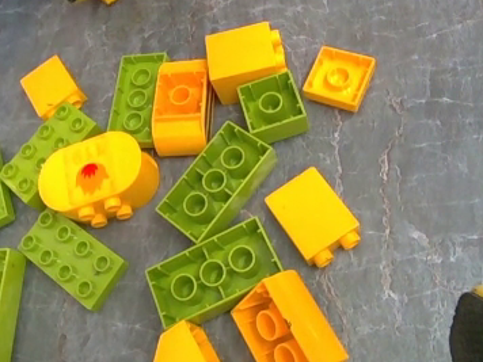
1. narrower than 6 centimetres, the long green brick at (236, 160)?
Yes
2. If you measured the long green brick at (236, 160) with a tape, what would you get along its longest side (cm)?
6.3
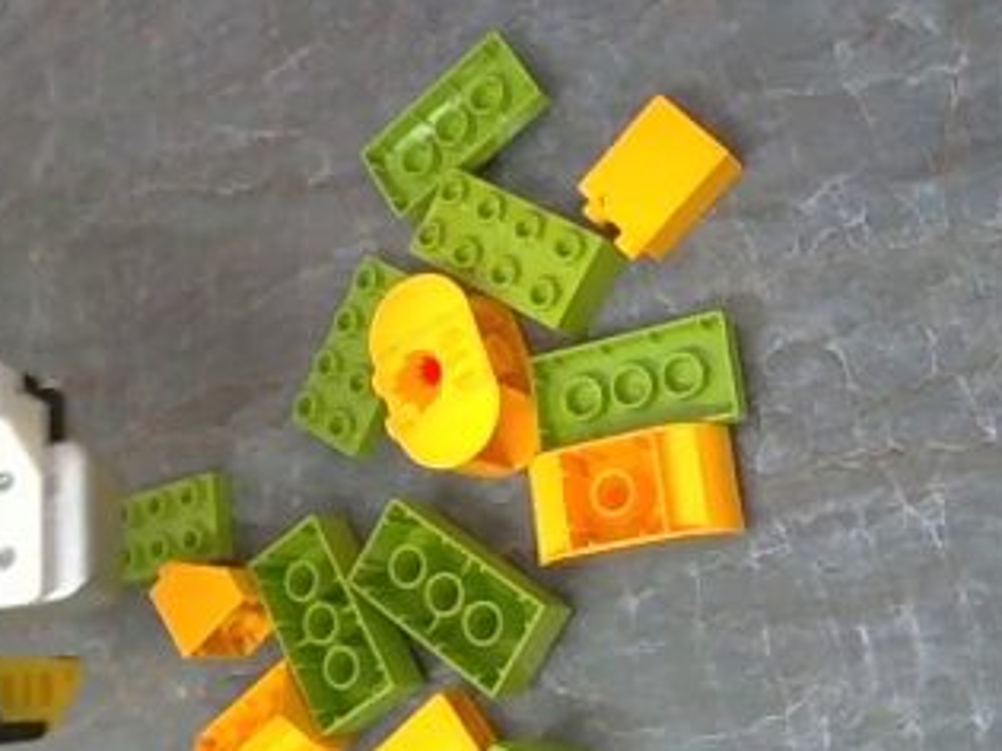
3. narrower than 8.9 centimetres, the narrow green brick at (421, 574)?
Yes
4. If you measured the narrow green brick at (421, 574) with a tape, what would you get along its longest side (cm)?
6.9
